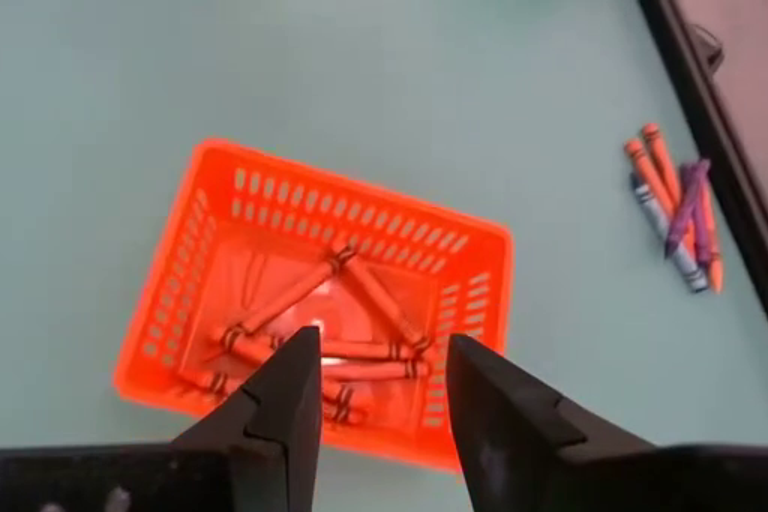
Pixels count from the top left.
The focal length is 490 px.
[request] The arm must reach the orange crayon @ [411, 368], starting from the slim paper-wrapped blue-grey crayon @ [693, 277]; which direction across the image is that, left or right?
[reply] left
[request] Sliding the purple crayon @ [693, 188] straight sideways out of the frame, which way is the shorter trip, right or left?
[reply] right
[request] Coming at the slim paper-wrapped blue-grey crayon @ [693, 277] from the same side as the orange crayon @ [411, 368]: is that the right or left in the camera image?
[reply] left
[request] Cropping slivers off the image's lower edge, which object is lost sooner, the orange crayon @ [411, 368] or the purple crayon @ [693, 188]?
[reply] the orange crayon
